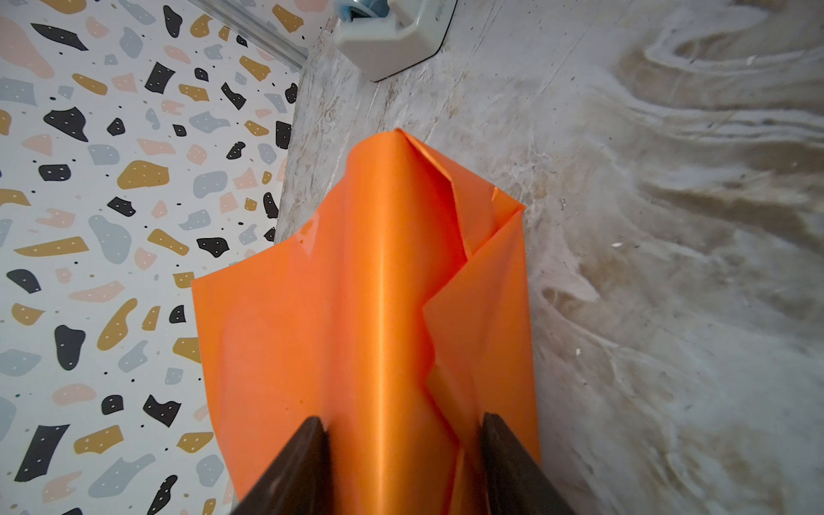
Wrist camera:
How far should you strafe to line up with the bright orange wrapping paper at pixel (x=367, y=326)? Answer: 1.0 centimeters to the left
How far do you have to raise or lower the gripper, in its own frame, to point straight at the bright orange wrapping paper at pixel (x=367, y=326)? Answer: 4.2 centimeters up
What three-part shift, in the hand's frame, reaches the white tape dispenser at pixel (x=390, y=34)? Answer: 1.3 centimeters to the left / 13.8 centimeters up / 21.1 centimeters forward
